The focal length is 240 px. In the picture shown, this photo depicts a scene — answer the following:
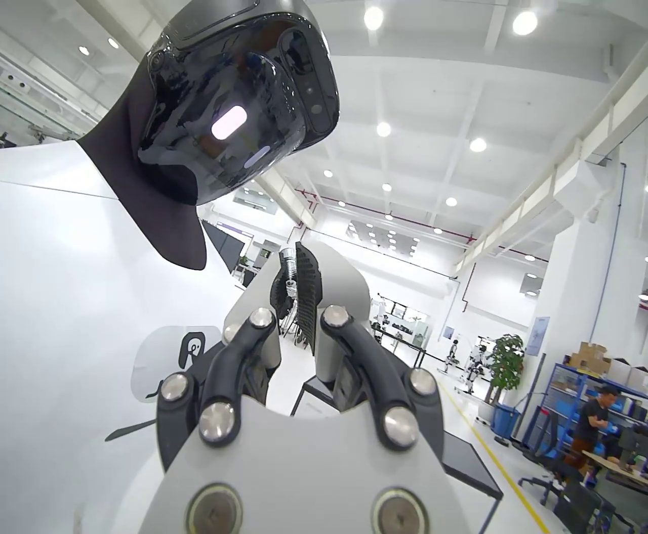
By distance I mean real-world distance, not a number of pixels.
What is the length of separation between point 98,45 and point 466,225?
33.301 ft

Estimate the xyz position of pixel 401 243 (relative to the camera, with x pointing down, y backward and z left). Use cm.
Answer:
(-47.4, -795.1, -290.7)

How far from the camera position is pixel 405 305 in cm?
738.1

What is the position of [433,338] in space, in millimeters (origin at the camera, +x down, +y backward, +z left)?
(2331, -7009, -3521)

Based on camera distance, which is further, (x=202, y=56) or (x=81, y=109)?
(x=81, y=109)

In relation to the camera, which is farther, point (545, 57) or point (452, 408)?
point (452, 408)

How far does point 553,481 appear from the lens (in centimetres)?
253.7

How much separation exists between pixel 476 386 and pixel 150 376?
7.843 meters

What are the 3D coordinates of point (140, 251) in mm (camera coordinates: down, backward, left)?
(-6, -206, 146)

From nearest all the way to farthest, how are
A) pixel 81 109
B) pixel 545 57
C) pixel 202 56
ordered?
1. pixel 202 56
2. pixel 545 57
3. pixel 81 109

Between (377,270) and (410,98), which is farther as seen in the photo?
(377,270)

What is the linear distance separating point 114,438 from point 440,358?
806.1 cm

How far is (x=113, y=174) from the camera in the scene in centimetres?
22.3

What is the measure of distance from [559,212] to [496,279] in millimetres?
2587

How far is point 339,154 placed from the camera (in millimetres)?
6566

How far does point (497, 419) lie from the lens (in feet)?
14.681

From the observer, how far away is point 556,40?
283.7 centimetres

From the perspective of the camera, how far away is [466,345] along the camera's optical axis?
21.937 feet

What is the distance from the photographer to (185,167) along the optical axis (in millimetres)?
258

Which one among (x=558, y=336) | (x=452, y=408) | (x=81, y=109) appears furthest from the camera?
(x=81, y=109)

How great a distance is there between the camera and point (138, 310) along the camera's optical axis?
18.7cm

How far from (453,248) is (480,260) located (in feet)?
2.763

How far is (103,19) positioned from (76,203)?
6.620m
